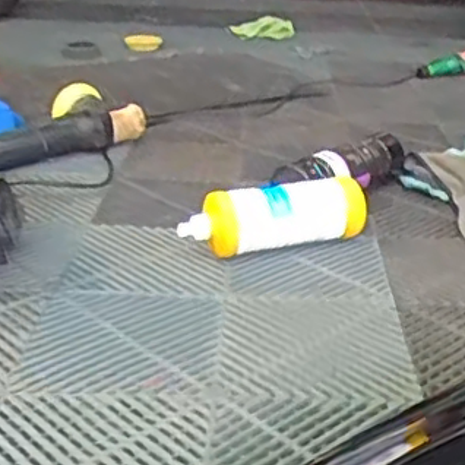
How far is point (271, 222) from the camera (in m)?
1.063
